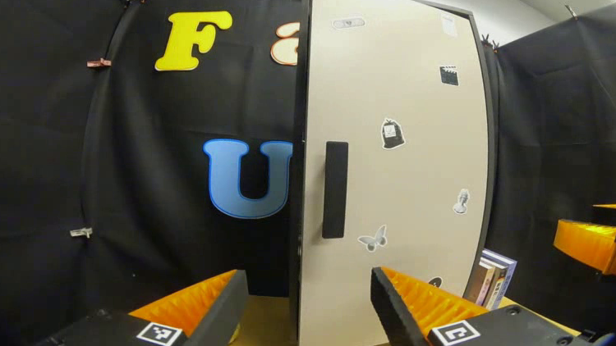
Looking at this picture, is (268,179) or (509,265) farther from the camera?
(268,179)

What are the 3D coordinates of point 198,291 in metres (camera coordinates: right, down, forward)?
(-0.056, 0.072, 0.116)

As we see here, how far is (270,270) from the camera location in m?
0.89

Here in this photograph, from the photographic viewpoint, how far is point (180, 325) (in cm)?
8.3

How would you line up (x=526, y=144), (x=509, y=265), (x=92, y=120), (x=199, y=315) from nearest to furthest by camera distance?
(x=199, y=315), (x=509, y=265), (x=92, y=120), (x=526, y=144)

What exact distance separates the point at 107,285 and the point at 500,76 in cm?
212.6

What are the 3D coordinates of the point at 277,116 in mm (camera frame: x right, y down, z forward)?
(-107, -222, 880)

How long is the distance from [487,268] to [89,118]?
1403 millimetres

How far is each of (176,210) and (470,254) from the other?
864 millimetres

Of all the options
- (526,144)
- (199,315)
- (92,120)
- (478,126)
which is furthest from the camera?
(526,144)

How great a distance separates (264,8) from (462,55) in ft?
2.77

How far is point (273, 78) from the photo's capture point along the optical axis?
0.88m

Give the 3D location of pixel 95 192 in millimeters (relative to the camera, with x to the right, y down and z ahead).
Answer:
(-788, 107, 744)

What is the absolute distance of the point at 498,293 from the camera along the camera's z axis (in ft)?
1.75

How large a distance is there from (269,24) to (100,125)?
2.614 feet

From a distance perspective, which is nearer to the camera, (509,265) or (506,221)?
(509,265)

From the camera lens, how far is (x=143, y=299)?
824mm

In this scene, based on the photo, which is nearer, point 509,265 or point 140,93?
point 509,265

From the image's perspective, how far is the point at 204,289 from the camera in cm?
11.9

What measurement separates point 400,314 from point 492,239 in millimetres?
1318

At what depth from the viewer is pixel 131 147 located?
0.79 meters

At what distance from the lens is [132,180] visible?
0.80 metres

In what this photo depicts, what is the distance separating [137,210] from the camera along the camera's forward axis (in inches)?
31.74
